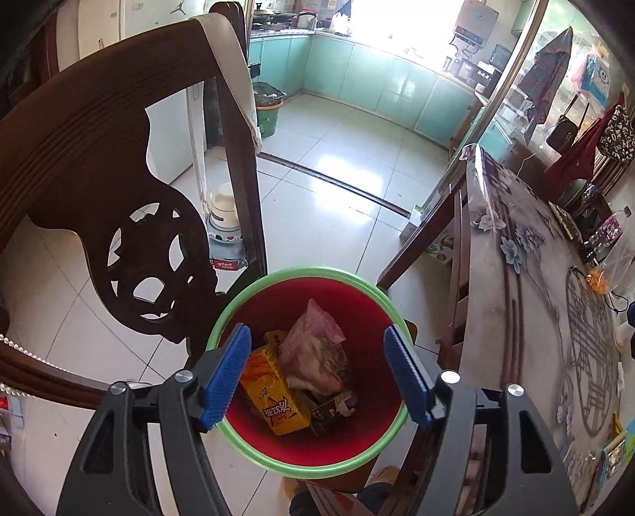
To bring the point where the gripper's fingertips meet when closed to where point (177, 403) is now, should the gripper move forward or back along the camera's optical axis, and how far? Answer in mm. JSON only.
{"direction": "back", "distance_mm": 73}

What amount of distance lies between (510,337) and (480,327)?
1.82 inches

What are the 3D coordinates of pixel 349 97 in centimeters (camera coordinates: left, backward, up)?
(-32.8, -207.1, 176.1)

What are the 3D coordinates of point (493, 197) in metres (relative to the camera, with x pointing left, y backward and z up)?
(-0.332, -0.360, 0.131)

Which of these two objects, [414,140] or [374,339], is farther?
[414,140]

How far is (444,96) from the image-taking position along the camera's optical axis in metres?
1.616

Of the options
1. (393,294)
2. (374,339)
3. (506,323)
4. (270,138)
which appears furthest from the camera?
(270,138)

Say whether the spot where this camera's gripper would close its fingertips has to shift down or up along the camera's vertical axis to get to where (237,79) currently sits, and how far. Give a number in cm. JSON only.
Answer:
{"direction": "up", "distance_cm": 24.8}

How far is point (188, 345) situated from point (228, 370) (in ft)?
1.065

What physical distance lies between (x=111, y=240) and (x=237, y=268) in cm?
32.5

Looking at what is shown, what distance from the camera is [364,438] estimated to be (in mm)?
237

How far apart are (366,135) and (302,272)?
1.950 m

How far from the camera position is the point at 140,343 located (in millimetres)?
767

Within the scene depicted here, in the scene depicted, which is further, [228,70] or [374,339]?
[374,339]

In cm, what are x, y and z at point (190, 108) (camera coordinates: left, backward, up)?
(16.2, -22.9, 20.2)

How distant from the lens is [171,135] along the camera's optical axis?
1.002 metres

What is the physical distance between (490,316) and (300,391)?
0.278 meters

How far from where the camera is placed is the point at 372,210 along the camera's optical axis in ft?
4.413

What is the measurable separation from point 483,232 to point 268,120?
1.613 m

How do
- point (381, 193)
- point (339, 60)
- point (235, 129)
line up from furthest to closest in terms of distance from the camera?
point (339, 60), point (381, 193), point (235, 129)

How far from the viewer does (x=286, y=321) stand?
368 millimetres

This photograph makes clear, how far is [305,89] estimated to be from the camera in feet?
7.086

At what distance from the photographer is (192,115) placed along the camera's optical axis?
0.240 m

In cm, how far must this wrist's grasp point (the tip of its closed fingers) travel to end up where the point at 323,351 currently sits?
21.3

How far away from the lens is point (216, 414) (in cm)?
6.7

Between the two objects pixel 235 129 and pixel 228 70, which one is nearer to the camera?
pixel 228 70

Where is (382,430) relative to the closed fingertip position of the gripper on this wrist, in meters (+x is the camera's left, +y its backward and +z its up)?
(-0.074, -0.097, -0.152)
